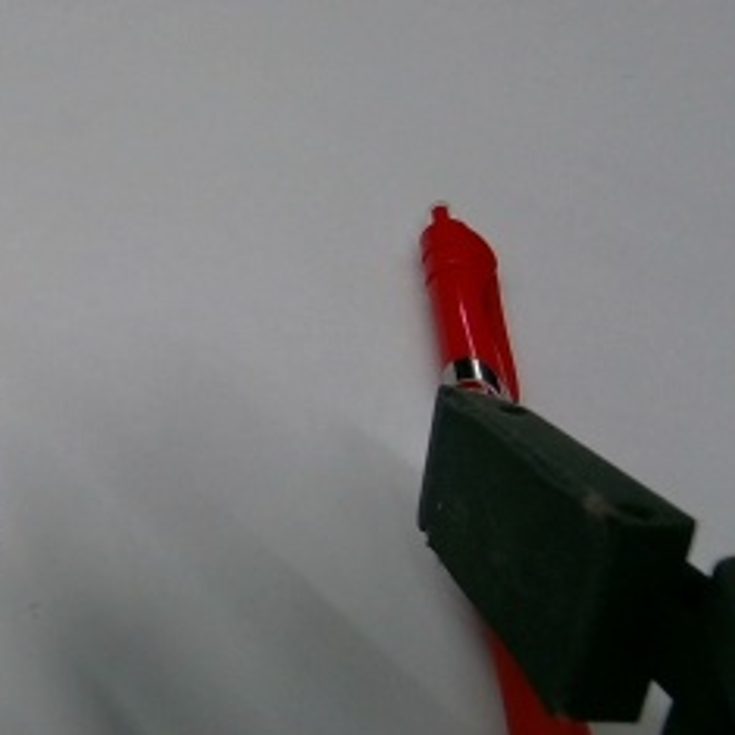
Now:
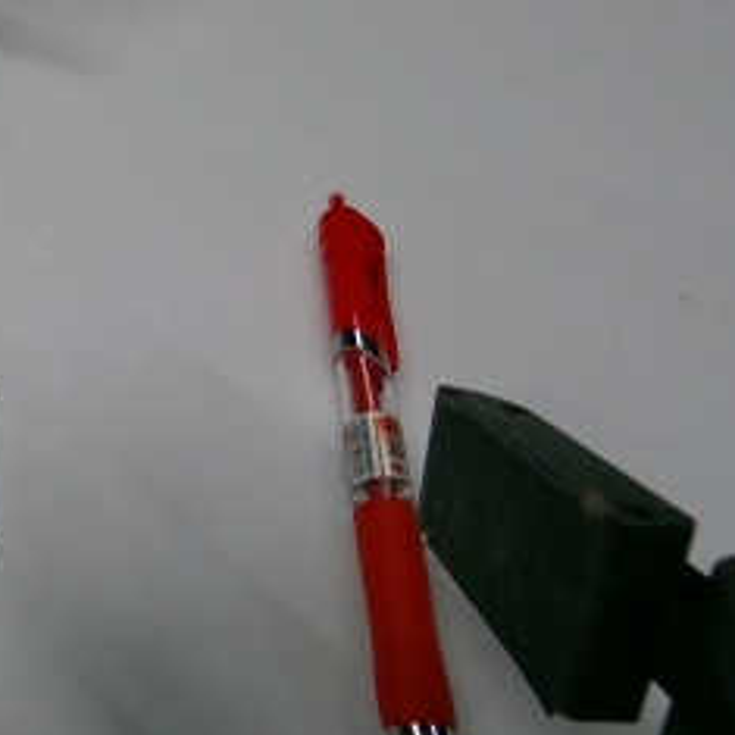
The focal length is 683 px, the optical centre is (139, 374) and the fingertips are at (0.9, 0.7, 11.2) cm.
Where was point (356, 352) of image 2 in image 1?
[475, 384]
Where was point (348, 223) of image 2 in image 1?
[456, 239]
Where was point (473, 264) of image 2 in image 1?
[595, 287]
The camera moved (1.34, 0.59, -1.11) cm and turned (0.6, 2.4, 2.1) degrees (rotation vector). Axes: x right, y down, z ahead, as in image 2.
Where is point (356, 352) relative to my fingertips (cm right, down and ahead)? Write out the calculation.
In image 1: (475, 384)
Lens distortion: small
Without the rotation = (475, 384) rotated by (-0.6, -2.4, -2.1) degrees = (440, 379)
Disparity in x = 440 - 356 = 84 px
Pixels from centre = 440 - 139 = 301 px
Depth = (focal length * move right - pixels from centre * move ahead) / disparity = (683 * 1.34 - 301 * (-1.11)) / 84 = (915.22 - (-334.11)) / 84 = 1249.33 / 84 = 14.9 cm
Right of the camera = (x - centre x) * depth / focal length = (356 - 139) * 14.9 / 683 = 4.7 cm
Down from the camera = (y - centre y) * depth / focal length = (352 - 374) * 14.9 / 683 = -0.5 cm
Offset = (right, down, depth) - fingertips = (4.7, -0.5, 14.9) - (0.9, 0.7, 11.2) = (3.8, -1.2, 3.7) cm
Is that point where the fingertips would close? no
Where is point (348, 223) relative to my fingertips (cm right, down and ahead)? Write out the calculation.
In image 1: (456, 239)
Lens distortion: small
Without the rotation = (456, 239) rotated by (-0.6, -2.4, -2.1) degrees = (416, 238)
Disparity in x = 416 - 348 = 68 px
Pixels from centre = 416 - 139 = 277 px
Depth = (focal length * move right - pixels from centre * move ahead) / disparity = (683 * 1.34 - 277 * (-1.11)) / 68 = (915.22 - (-307.47)) / 68 = 1222.69 / 68 = 18.0 cm
Right of the camera = (x - centre x) * depth / focal length = (348 - 139) * 18.0 / 683 = 5.5 cm
Down from the camera = (y - centre y) * depth / focal length = (223 - 374) * 18.0 / 683 = -4.0 cm
Offset = (right, down, depth) - fingertips = (5.5, -4.0, 18.0) - (0.9, 0.7, 11.2) = (4.6, -4.7, 6.8) cm
Is that point where the fingertips would close? no
